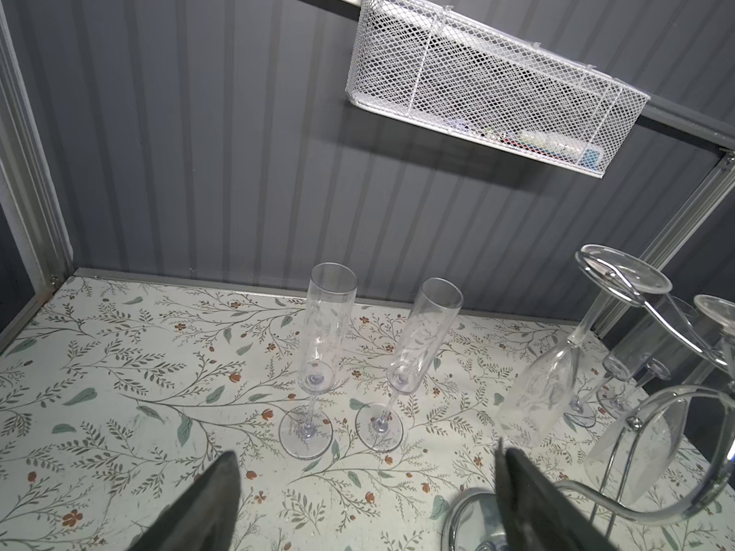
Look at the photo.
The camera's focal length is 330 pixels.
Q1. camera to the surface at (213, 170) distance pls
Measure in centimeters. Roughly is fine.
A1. Approx. 53cm.

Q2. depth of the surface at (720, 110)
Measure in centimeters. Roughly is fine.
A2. Approx. 59cm.

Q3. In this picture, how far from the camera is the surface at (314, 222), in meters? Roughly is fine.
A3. Approx. 0.60m.

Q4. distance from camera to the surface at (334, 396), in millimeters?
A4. Approx. 490mm.

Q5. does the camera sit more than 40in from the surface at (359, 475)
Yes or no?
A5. No.

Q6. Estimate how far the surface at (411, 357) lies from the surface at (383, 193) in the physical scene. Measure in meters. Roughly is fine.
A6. Approx. 0.32m.

